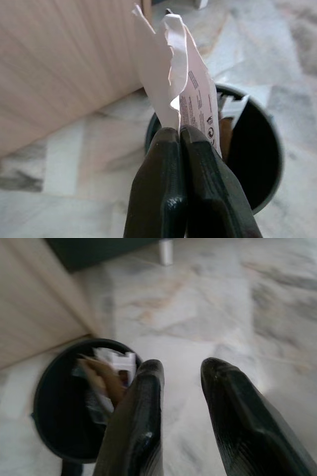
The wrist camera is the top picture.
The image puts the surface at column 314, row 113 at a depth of 31.3 in.
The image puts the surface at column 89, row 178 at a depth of 27.1 in.
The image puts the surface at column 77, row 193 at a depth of 26.3 in.
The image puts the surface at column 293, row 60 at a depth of 33.6 in.
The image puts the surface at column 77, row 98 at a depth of 21.3 in.
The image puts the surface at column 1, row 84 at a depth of 14.7 in.
